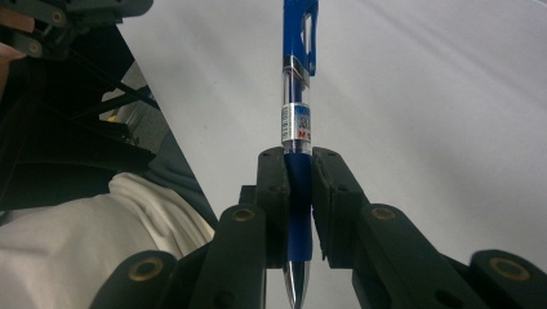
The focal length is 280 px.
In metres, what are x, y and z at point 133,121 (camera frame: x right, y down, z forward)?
(-0.573, -0.133, 1.149)

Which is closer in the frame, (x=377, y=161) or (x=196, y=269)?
(x=196, y=269)

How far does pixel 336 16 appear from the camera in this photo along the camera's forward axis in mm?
197

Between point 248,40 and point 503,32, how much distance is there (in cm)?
17.7

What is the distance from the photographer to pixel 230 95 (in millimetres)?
251

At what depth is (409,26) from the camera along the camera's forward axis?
168 millimetres

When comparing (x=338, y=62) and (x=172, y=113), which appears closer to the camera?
(x=338, y=62)

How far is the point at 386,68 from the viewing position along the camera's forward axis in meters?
0.174

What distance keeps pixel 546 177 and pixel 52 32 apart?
0.271 metres

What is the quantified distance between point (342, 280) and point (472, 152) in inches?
4.13

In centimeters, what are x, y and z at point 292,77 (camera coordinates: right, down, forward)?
(0.7, -2.7, 10.0)

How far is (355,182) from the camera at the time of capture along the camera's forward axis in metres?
0.079

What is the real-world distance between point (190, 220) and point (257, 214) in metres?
0.216

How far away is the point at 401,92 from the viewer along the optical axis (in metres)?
0.167

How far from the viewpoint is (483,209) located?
0.139 metres

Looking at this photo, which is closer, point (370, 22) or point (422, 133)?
point (422, 133)

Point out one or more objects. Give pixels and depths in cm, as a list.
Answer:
- blue pen [297, 97]: 9.9 cm

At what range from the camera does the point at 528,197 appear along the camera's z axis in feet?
0.427
